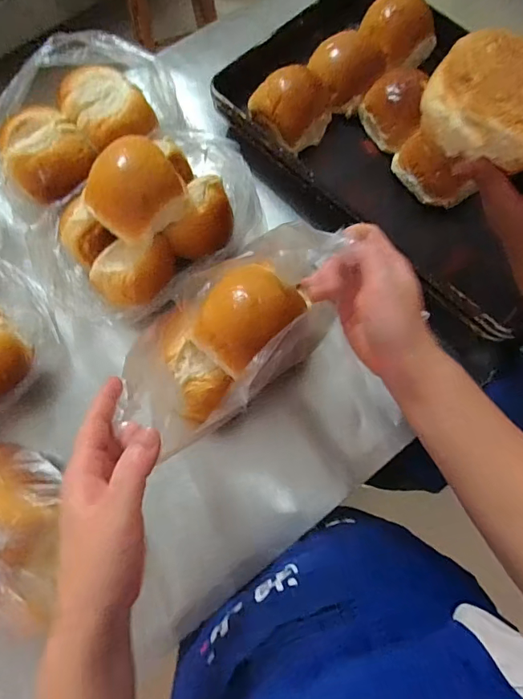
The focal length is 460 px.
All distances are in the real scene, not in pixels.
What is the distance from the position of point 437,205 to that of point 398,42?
0.287 meters

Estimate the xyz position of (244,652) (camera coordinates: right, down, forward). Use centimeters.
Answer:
(-1.5, 26.9, 40.8)

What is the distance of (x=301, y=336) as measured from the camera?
0.549 metres

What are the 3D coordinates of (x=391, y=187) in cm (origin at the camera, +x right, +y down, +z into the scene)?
(20.7, -25.9, 72.9)

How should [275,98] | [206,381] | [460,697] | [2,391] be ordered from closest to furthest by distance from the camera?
[460,697]
[206,381]
[2,391]
[275,98]

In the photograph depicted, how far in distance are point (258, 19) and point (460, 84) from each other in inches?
25.25

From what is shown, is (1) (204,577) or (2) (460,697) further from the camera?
(1) (204,577)

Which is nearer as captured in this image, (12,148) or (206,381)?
(206,381)

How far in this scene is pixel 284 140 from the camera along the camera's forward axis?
718 millimetres

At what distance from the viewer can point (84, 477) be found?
11.55 inches

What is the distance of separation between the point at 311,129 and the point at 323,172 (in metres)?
0.070

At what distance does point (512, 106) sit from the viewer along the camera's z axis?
377mm

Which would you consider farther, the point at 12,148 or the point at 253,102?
the point at 253,102

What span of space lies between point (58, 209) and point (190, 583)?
53.2 cm

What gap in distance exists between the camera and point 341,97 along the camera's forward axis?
2.410 ft

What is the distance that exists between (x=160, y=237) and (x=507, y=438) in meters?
0.508

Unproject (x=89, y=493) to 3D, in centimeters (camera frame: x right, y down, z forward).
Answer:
(-10.8, 9.1, 28.9)

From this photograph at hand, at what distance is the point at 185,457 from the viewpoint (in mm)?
631

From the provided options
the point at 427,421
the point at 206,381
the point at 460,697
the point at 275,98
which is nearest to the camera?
the point at 460,697

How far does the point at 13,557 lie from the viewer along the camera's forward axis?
1.466 ft

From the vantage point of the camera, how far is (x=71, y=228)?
0.628 meters

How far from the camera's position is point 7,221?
0.744 metres

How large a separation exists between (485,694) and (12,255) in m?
0.803
